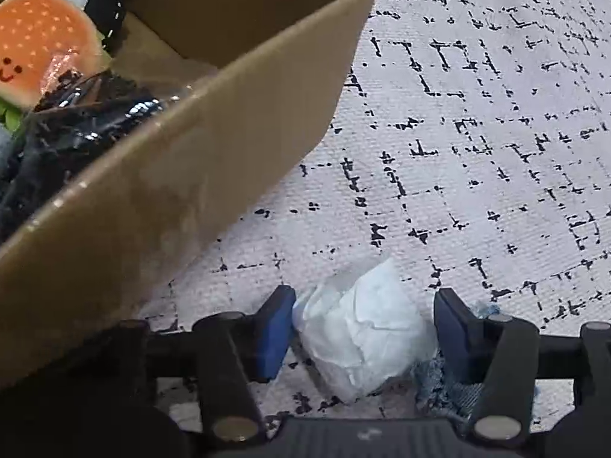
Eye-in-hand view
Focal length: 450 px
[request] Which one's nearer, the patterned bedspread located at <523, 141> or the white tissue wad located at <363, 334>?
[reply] Going with the white tissue wad.
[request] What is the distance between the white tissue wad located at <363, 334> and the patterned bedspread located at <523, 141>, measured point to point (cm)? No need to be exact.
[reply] It's about 16 cm.
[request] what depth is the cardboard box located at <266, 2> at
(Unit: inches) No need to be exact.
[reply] 5 in or so.
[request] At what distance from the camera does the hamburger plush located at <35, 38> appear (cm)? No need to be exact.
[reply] Estimated at 12 cm.
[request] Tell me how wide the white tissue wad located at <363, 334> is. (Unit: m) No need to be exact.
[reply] About 0.04 m, judging by the image.
